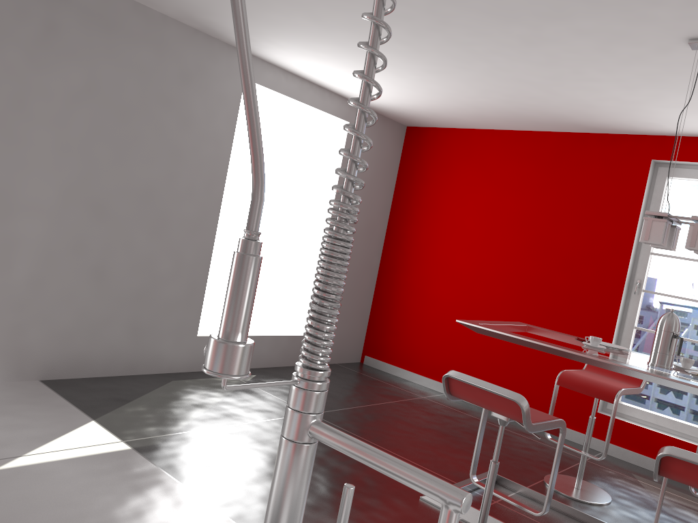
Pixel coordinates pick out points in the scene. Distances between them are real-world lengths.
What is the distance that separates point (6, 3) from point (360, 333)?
432 cm

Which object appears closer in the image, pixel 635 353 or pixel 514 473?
pixel 635 353

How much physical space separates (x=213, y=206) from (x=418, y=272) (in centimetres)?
235

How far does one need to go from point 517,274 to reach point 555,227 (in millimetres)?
536

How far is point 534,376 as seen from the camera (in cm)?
533

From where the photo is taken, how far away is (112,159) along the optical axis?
13.5 feet

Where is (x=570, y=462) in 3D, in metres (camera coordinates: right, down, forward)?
(1.64, 1.49, 4.47)

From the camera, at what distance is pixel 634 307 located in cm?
495

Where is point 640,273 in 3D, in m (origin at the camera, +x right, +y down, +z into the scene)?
(2.39, 0.10, 4.95)

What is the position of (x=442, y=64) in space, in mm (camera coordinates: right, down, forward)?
(634, -1345, 4119)

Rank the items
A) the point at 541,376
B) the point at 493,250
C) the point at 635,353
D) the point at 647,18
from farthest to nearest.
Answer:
the point at 493,250
the point at 541,376
the point at 635,353
the point at 647,18

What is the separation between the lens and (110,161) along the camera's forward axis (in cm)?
411

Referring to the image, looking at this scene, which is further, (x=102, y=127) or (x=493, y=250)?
(x=493, y=250)

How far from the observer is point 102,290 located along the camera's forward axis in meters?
4.22

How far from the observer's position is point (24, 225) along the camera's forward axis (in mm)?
3762

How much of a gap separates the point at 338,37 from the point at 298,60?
830 mm

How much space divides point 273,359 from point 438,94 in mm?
2758

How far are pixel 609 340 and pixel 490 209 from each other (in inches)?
63.2

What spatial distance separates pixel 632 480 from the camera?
433cm

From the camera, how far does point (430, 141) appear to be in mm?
6263

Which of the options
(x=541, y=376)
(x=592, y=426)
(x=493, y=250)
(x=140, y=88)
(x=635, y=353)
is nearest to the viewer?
(x=635, y=353)

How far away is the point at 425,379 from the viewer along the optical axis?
19.7 feet

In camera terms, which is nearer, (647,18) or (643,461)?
(647,18)
